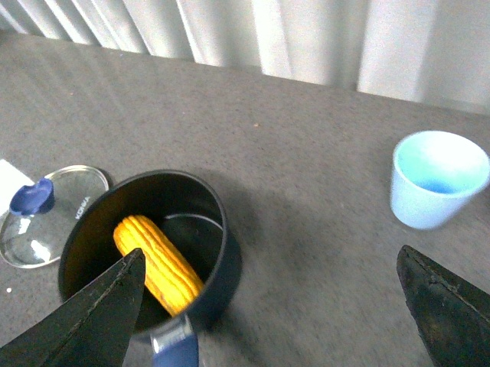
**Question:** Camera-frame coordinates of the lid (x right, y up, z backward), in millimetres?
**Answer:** -270, -29, -411

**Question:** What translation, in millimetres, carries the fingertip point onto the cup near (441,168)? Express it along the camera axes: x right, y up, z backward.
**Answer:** 189, 41, -204

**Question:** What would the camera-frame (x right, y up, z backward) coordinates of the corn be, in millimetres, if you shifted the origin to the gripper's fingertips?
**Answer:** -79, -70, -199

